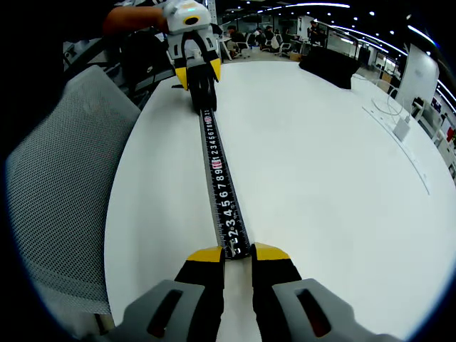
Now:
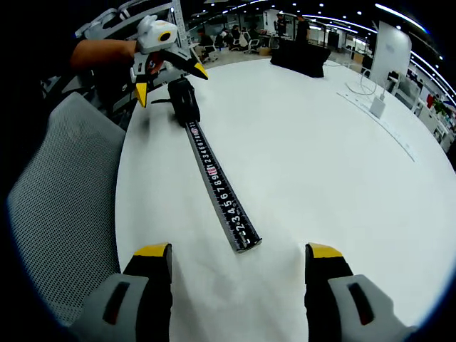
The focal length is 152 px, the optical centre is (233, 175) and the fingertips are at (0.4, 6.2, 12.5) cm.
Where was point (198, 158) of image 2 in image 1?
[205, 148]
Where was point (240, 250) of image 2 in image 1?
[227, 259]
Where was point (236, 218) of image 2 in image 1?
[231, 222]
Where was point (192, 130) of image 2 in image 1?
[206, 118]
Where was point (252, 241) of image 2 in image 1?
[242, 251]
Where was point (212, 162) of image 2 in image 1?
[219, 154]
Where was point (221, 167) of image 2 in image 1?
[228, 161]
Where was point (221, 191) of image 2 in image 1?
[221, 188]
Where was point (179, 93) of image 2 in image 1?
[196, 78]
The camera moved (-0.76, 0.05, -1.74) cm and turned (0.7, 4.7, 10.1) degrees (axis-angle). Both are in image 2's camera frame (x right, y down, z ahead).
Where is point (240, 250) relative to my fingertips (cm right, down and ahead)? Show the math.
In image 1: (227, 259)
Lens distortion: too large to triangulate
Depth by eye ≈ 13.9 cm
Right of the camera ≈ 0.7 cm
Down from the camera ≈ 7.6 cm
From the fingertips = (right, down, depth) − fingertips = (0.7, 7.6, 13.9) − (0.4, 6.2, 12.5) = (0.3, 1.4, 1.4) cm
Would closing now pinch that exact spot? maybe
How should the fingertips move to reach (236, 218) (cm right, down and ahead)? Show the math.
In image 1: (231, 222)
Lens distortion: small
With the camera's turn undone = (231, 222) rotated by (-0.7, -4.7, -10.1) degrees = (227, 225)
Shift in x = 227 − 236 = -9 px, too small to triangulate
Depth by eye ≈ 14.3 cm
Right of the camera ≈ 0.2 cm
Down from the camera ≈ 4.2 cm
From the fingertips = (right, down, depth) − fingertips = (0.2, 4.2, 14.3) − (0.4, 6.2, 12.5) = (-0.2, -2.0, 1.8) cm
Would closing now pinch that exact spot? no
